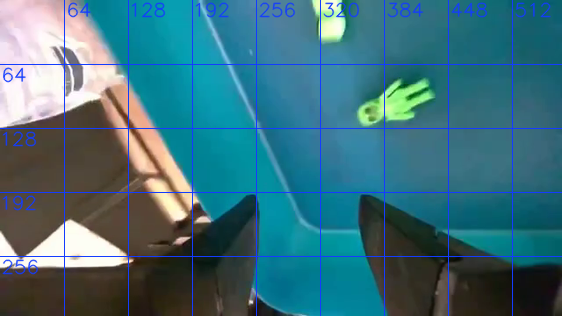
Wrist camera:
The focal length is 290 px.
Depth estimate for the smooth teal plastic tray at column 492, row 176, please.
around 145 mm

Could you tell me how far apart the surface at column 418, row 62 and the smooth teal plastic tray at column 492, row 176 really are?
around 71 mm

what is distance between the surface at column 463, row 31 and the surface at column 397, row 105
around 39 mm

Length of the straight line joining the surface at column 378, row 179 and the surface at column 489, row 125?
around 64 mm

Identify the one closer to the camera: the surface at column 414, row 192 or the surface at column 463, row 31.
the surface at column 463, row 31

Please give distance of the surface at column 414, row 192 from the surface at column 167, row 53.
around 158 mm

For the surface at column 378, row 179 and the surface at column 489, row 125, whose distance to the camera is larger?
the surface at column 378, row 179

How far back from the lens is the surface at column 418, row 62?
around 133 mm

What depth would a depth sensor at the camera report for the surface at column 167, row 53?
around 147 mm

